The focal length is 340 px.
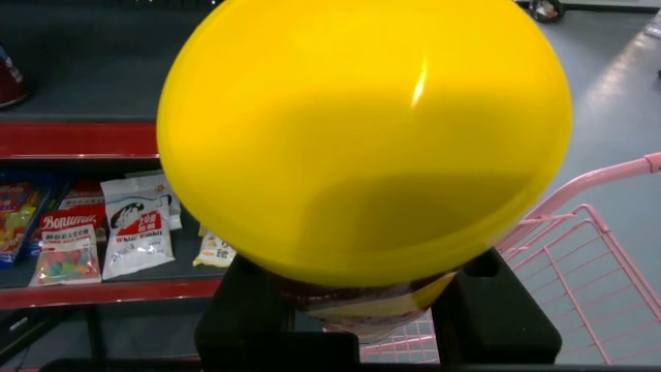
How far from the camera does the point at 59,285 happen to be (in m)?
0.674

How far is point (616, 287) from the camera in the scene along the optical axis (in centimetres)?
131.8

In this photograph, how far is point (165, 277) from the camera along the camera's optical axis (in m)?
0.697

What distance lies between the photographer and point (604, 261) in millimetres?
1384

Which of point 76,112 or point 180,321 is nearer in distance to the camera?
point 76,112

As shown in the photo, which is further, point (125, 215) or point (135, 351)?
point (135, 351)

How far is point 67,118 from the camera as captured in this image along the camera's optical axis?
0.372 metres

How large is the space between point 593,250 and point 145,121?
1.703 metres

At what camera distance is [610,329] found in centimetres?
123.4

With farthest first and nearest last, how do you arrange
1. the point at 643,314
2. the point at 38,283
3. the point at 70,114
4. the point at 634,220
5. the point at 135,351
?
the point at 634,220, the point at 643,314, the point at 135,351, the point at 38,283, the point at 70,114

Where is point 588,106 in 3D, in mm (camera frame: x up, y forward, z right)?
(538, 2172, 1679)

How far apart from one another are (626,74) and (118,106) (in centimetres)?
331.1

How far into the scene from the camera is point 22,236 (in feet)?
2.307

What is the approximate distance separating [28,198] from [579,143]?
7.892 ft

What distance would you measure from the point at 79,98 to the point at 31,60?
4.83 inches

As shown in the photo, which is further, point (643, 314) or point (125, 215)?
point (643, 314)

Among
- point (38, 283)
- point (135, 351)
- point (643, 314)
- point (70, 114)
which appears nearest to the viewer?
point (70, 114)

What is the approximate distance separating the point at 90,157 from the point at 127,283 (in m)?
0.405

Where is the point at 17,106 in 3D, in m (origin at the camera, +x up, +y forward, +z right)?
(0.092, 0.375, -0.344)

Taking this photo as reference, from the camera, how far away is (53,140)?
37.3cm

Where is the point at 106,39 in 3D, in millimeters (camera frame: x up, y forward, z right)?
(218, 489, -321)

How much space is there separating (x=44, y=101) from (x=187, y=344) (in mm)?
806

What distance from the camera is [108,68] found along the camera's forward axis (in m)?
0.441
